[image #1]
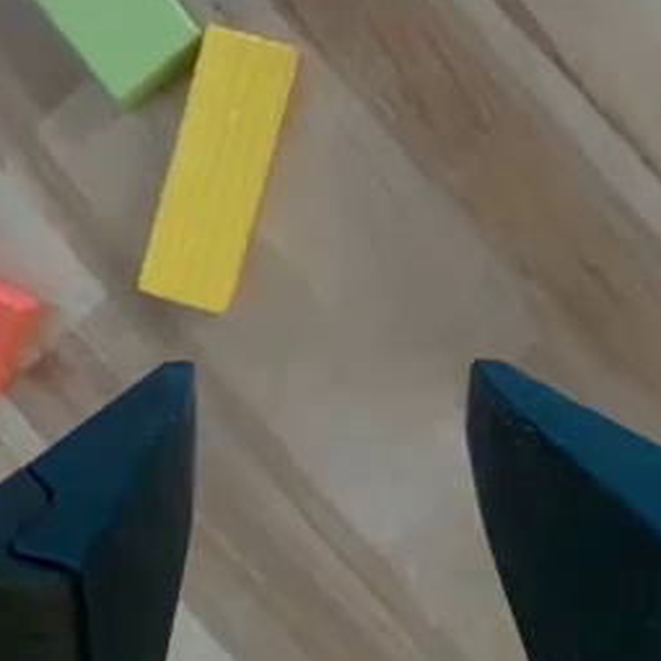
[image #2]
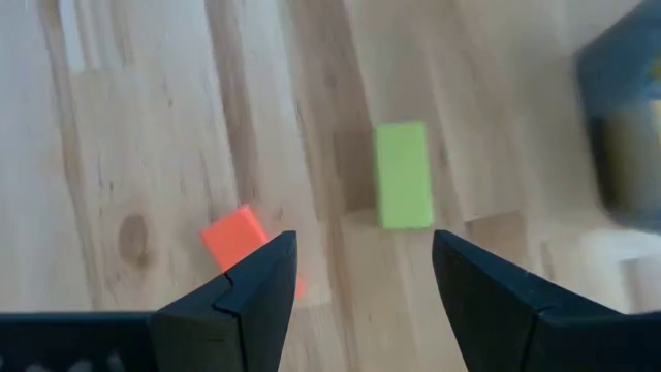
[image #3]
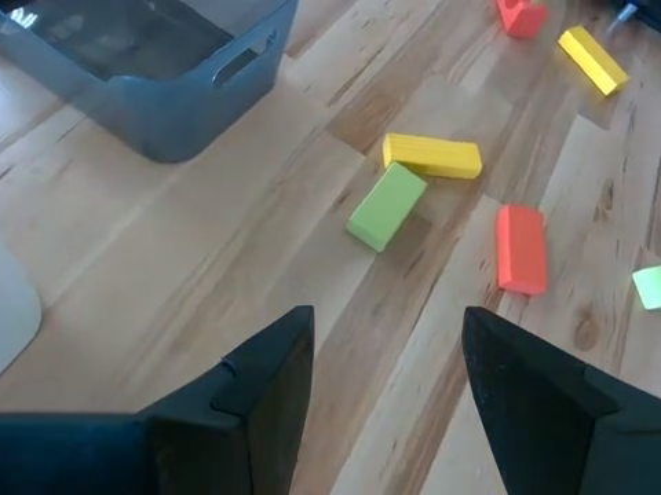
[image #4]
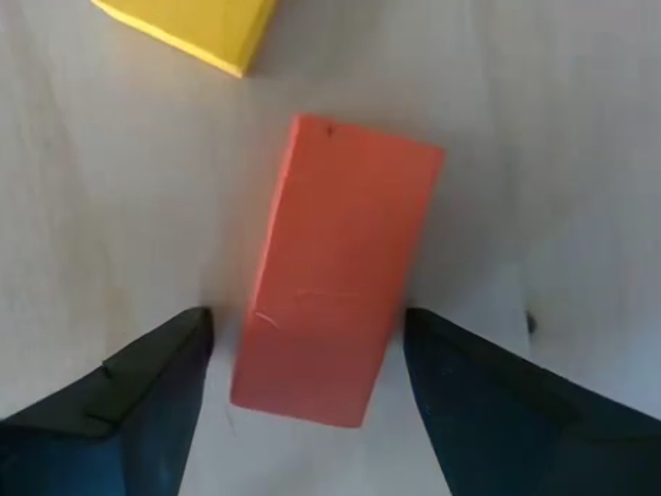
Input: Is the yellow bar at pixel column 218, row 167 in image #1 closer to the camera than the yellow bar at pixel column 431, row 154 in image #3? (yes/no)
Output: yes
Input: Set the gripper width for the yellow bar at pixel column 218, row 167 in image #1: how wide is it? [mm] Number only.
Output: 26
